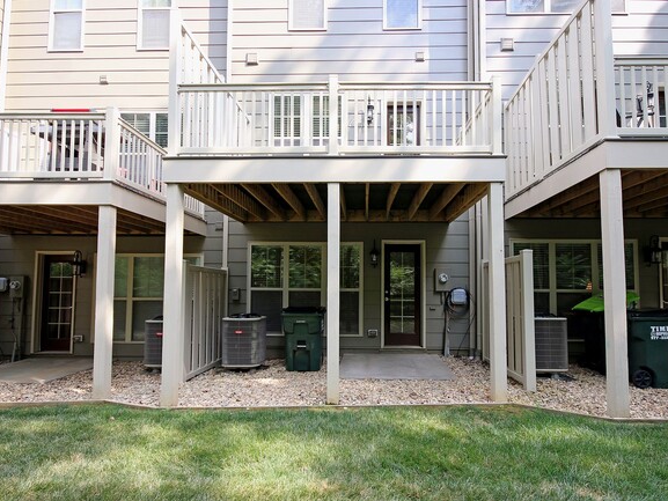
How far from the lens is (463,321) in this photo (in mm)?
7068

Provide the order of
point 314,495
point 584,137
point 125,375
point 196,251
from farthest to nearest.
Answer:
point 196,251
point 125,375
point 584,137
point 314,495

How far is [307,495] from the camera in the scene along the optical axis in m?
2.60

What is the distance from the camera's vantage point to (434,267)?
7188mm

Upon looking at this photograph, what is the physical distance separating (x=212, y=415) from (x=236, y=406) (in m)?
0.40

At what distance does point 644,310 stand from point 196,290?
584 cm

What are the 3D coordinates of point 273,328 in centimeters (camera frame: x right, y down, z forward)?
(-101, 131, 732)

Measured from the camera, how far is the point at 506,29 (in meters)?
7.21

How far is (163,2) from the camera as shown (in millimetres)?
7799

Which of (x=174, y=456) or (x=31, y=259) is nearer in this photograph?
(x=174, y=456)

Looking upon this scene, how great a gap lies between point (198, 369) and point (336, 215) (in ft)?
10.1

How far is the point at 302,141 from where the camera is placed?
492 cm

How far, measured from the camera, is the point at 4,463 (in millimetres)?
3104

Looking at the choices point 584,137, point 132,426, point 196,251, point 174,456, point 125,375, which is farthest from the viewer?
point 196,251

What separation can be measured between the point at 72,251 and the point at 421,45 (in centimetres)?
706

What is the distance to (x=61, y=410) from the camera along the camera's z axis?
4412mm

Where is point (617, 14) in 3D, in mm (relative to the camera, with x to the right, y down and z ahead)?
(4790, -3987, 7062)

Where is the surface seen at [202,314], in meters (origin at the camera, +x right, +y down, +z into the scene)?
(-1.85, 0.90, 6.11)

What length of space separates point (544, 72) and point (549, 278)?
3.23m

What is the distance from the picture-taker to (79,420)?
4.04m

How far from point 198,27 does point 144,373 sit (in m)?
5.89

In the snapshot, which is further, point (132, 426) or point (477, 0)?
point (477, 0)

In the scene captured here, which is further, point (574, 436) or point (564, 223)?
point (564, 223)
